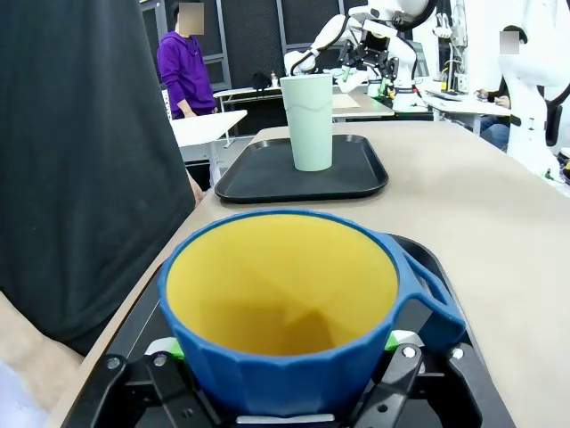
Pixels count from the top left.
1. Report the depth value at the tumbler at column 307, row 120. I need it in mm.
498
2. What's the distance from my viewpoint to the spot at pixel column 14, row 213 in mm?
234
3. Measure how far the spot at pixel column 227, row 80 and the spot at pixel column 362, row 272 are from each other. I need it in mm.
4951
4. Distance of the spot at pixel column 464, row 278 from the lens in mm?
255
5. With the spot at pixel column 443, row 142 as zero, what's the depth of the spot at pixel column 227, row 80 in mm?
3842
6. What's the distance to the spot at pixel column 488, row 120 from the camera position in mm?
2048
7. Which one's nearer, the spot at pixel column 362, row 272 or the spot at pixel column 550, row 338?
spot at pixel column 362, row 272
